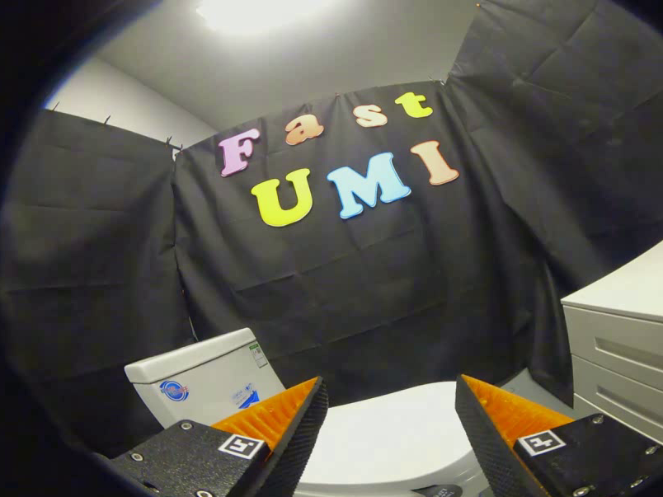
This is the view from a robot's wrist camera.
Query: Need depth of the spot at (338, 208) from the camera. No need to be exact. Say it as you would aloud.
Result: One thousand two hundred twelve millimetres
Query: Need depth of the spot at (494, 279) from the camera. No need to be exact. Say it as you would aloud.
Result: One thousand twenty-three millimetres
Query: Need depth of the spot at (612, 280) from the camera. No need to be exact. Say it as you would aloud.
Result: Two hundred sixty-three millimetres
